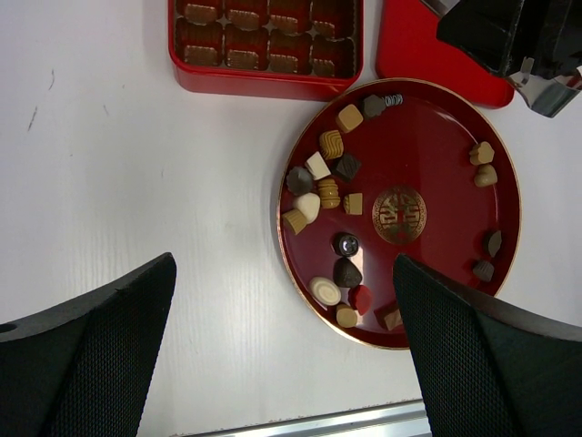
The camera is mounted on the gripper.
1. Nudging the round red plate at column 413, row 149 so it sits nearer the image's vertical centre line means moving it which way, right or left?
left
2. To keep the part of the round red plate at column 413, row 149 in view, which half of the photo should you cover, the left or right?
left
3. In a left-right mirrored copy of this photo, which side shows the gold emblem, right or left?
left
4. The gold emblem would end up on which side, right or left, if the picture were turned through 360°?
right
